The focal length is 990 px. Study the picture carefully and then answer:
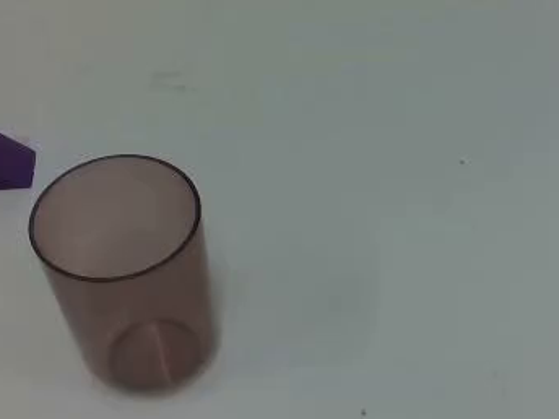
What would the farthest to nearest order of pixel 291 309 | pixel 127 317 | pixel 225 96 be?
pixel 225 96 → pixel 291 309 → pixel 127 317

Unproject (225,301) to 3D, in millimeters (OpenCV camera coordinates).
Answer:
(-27, 45, 489)

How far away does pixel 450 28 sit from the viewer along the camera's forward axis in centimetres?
63.2

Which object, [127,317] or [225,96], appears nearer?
[127,317]

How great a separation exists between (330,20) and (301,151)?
12.4cm

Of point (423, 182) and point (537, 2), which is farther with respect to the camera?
point (537, 2)

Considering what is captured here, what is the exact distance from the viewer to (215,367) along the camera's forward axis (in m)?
0.461

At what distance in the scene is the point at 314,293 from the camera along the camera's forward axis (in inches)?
19.26

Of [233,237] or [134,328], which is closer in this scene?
[134,328]

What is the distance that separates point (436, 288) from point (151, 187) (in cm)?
15.1

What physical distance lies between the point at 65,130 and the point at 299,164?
0.459 ft

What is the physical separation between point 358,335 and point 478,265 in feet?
0.246

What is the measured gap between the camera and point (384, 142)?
0.562 meters

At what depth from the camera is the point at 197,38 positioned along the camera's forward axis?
63.9 cm

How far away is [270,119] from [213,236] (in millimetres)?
96

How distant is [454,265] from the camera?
49.6 centimetres

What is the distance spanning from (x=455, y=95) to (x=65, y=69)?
23.9cm

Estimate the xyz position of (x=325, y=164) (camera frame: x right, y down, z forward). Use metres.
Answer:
(0.026, -0.025, 0.553)

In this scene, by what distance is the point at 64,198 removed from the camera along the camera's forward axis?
423 mm

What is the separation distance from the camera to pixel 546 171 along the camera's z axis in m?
0.539

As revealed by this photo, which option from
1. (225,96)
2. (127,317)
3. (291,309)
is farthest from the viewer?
(225,96)

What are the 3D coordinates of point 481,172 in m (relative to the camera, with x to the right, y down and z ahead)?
(0.111, -0.020, 0.541)

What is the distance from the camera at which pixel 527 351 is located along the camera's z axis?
457mm
